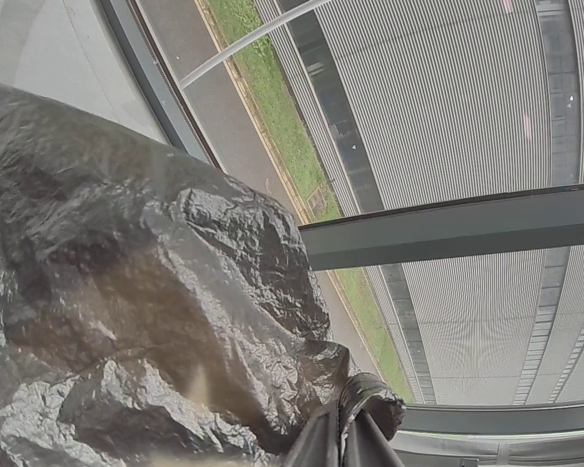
What's the distance to the spot at pixel column 456, row 254 from the camera position, in millimeters?
613

Tell me how far into the scene the spot at pixel column 162, row 92 sits, measured from the camera. (Unit: millimeters)
798

what is distance of the spot at pixel column 581, row 187 to the camera
(Unit: millimeters)
482

What's the camera's distance to the spot at pixel column 384, row 247, in millimeters?
691

